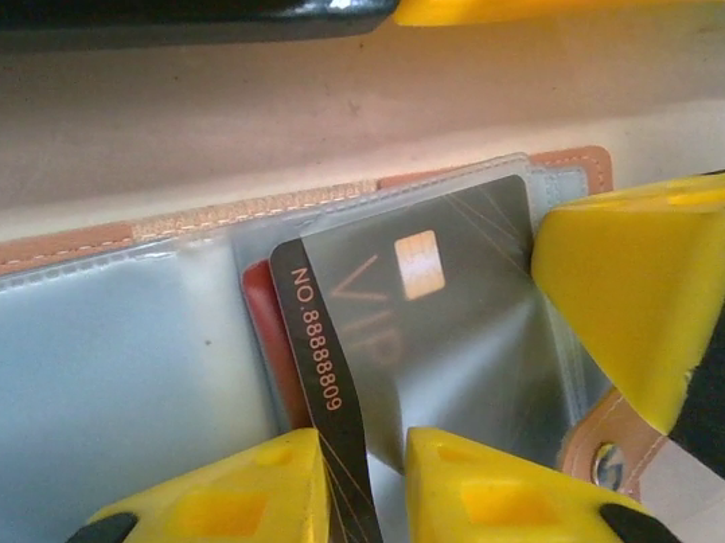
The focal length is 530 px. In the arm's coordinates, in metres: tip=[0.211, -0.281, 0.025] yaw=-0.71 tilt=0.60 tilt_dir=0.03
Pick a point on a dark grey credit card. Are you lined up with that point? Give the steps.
Dark grey credit card: at (427, 325)
Spot straight below the gripper: (365, 451)
Offset right in the image ≈ 0.012 m
Offset up in the image ≈ 0.021 m
Image right, in the arm's axes = (cos(yaw), sin(yaw)) = (cos(-0.71), sin(-0.71)) = (0.758, -0.652)
Image up, in the arm's axes = (-sin(yaw), cos(yaw)) = (0.652, 0.758)
Move = offset right * image right + offset up * image up = 0.012 * (0.758, -0.652) + 0.021 * (0.652, 0.758) = (0.023, 0.008) m
New position = tip + move = (0.211, -0.281) + (0.023, 0.008) = (0.234, -0.273) m
Distance to move = sqrt(0.023^2 + 0.008^2) = 0.024 m
Lined up (within 0.02 m)? 0.024 >= 0.02, so no
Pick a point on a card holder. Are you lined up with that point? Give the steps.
Card holder: at (50, 258)
Spot straight below the gripper: (365, 451)
Offset right in the image ≈ -0.048 m
Offset up in the image ≈ 0.036 m
Image right, in the arm's axes = (cos(yaw), sin(yaw)) = (cos(-0.71), sin(-0.71)) = (0.758, -0.652)
Image up, in the arm's axes = (-sin(yaw), cos(yaw)) = (0.652, 0.758)
Move = offset right * image right + offset up * image up = -0.048 * (0.758, -0.652) + 0.036 * (0.652, 0.758) = (-0.013, 0.059) m
New position = tip + move = (0.211, -0.281) + (-0.013, 0.059) = (0.198, -0.222) m
Distance to move = sqrt((-0.013)^2 + 0.059^2) = 0.060 m
Lined up (within 0.02 m)? 0.060 >= 0.02, so no
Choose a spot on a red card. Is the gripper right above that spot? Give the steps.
Red card: at (280, 350)
Spot straight below the gripper: (365, 451)
Offset right in the image ≈ -0.016 m
Offset up in the image ≈ 0.020 m
Image right, in the arm's axes = (cos(yaw), sin(yaw)) = (cos(-0.71), sin(-0.71)) = (0.758, -0.652)
Image up, in the arm's axes = (-sin(yaw), cos(yaw)) = (0.652, 0.758)
Move = offset right * image right + offset up * image up = -0.016 * (0.758, -0.652) + 0.020 * (0.652, 0.758) = (0.001, 0.026) m
New position = tip + move = (0.211, -0.281) + (0.001, 0.026) = (0.212, -0.255) m
Distance to move = sqrt(0.001^2 + 0.026^2) = 0.026 m
Lined up (within 0.02 m)? 0.026 >= 0.02, so no
